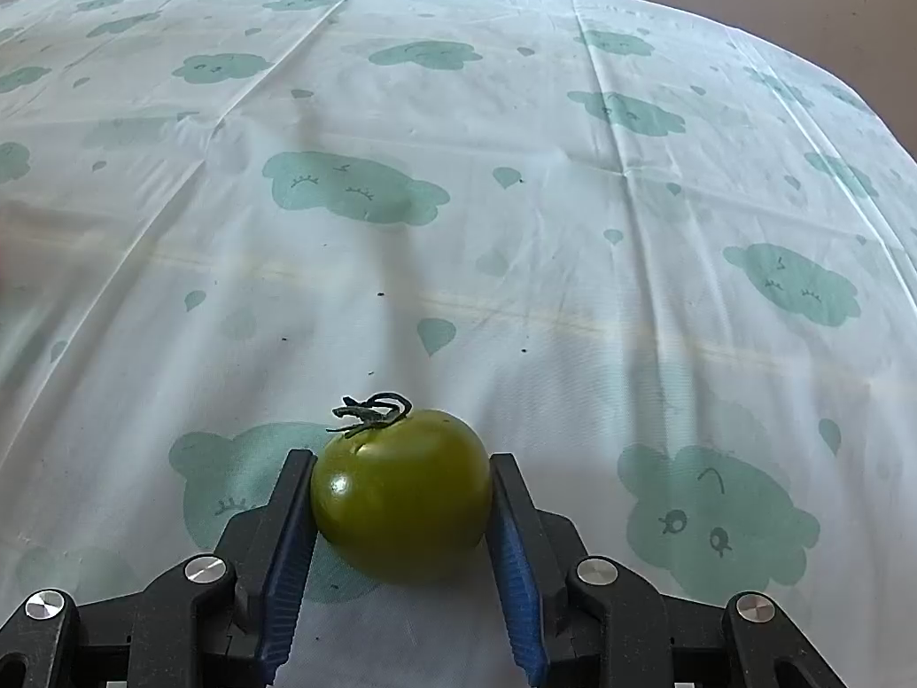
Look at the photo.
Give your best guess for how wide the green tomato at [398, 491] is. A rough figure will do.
0.03 meters
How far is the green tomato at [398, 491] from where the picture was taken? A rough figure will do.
0.10 meters
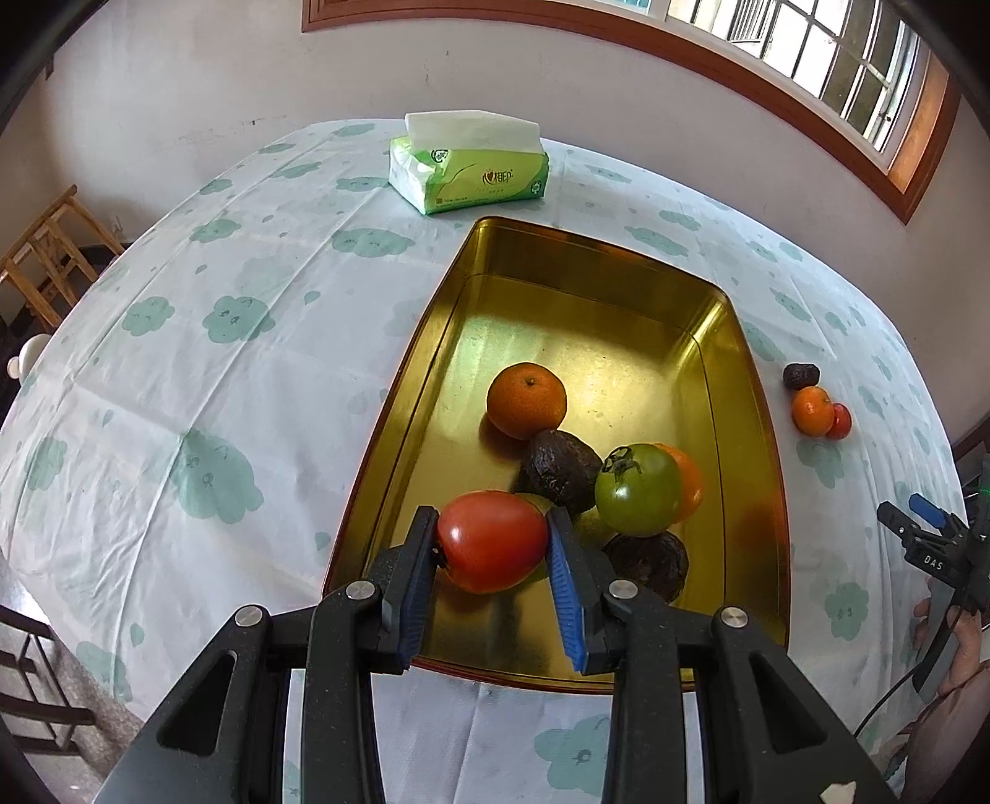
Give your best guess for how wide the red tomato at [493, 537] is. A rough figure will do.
0.03 meters
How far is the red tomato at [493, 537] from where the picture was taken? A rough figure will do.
0.10 meters
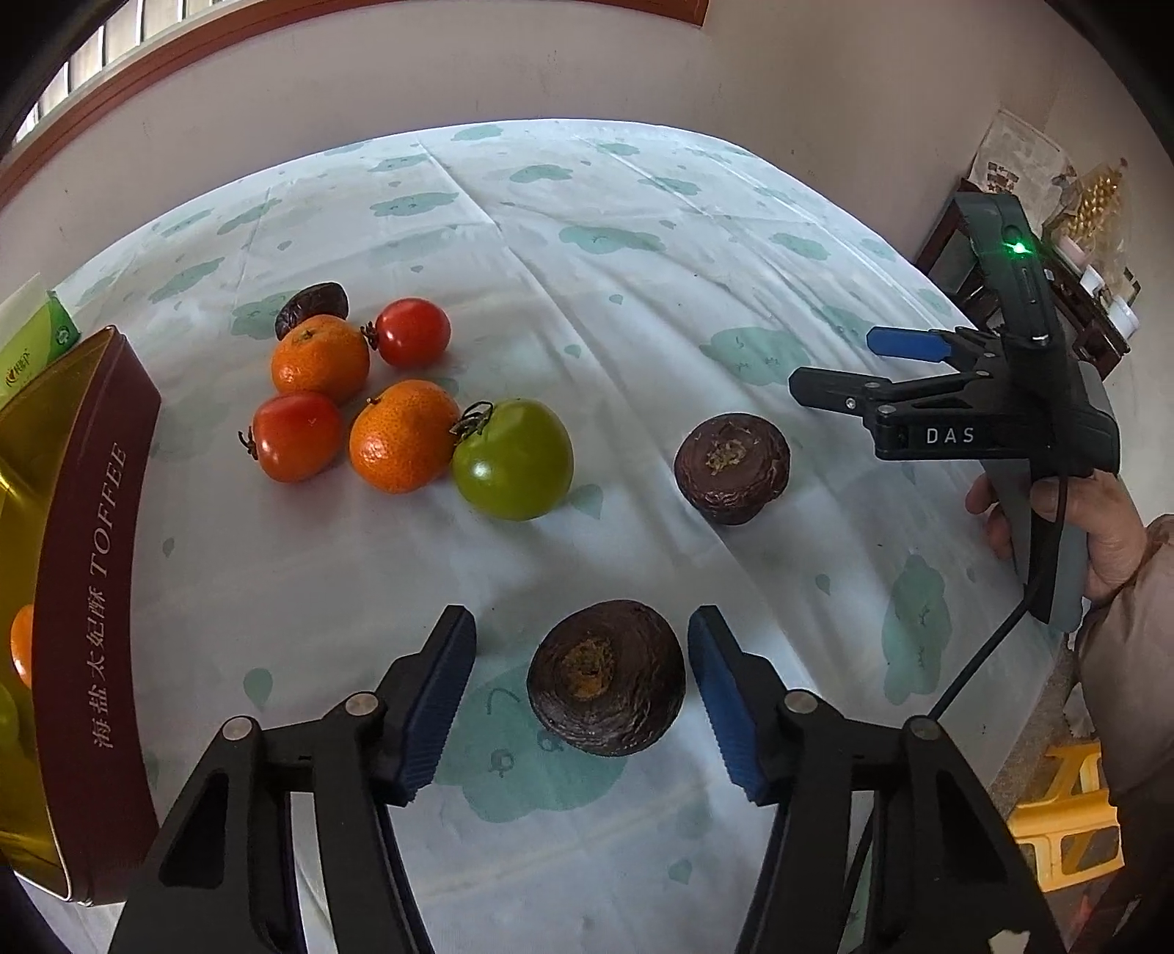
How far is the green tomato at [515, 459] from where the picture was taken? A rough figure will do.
0.12 meters
